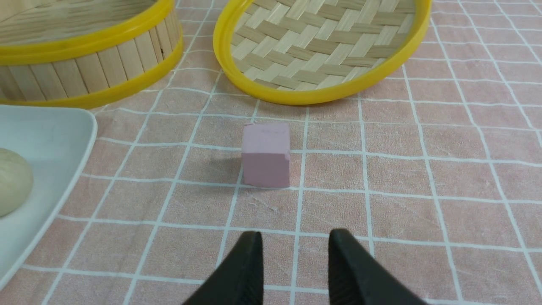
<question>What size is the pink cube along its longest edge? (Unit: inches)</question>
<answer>1.9</answer>
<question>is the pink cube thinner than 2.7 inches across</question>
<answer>yes</answer>
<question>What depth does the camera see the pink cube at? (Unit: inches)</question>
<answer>10.4</answer>
